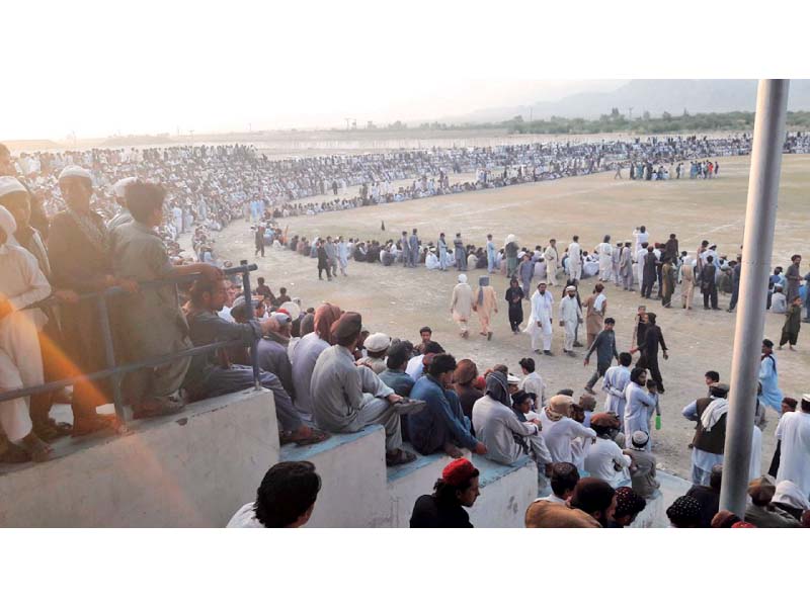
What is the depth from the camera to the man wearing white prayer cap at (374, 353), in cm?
451.6
